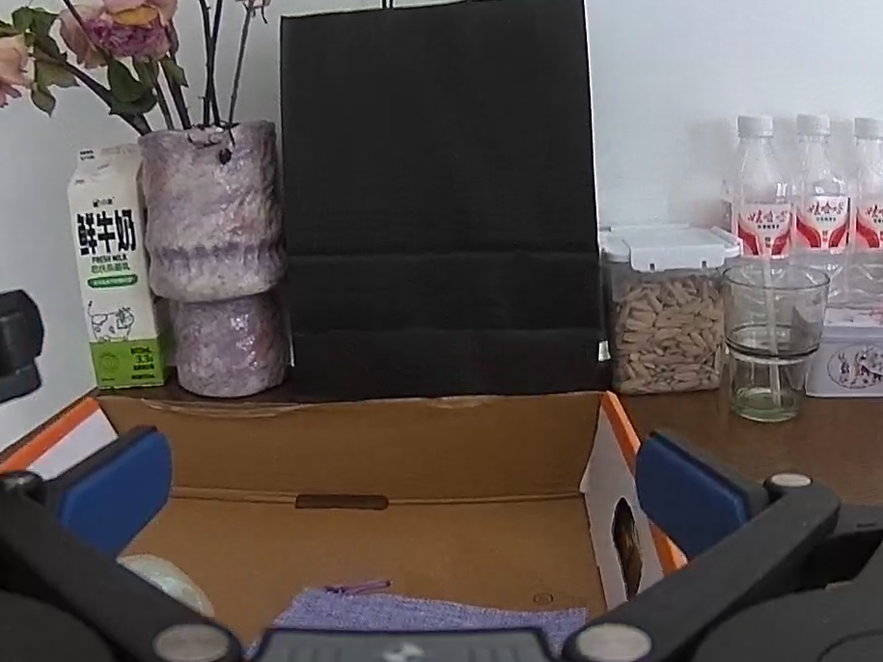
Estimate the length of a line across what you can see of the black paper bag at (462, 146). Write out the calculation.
Actual size ≈ 24.4 cm
Edges: (283, 152), (591, 142)
Size in pixels = sqrt((591 - 283)^2 + (152 - 142)^2) = 308 px
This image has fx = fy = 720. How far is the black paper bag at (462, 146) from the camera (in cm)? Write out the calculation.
Depth = focal length * actual size / size in pixels = 720 * 24.4 / 308 = 57.0 cm
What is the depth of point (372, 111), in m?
0.56
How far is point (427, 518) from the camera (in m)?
0.41
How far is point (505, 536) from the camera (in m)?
0.38
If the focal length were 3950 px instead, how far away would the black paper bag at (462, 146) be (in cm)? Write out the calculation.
Depth = focal length * actual size / size in pixels = 3950 * 24.4 / 308 = 312.9 cm
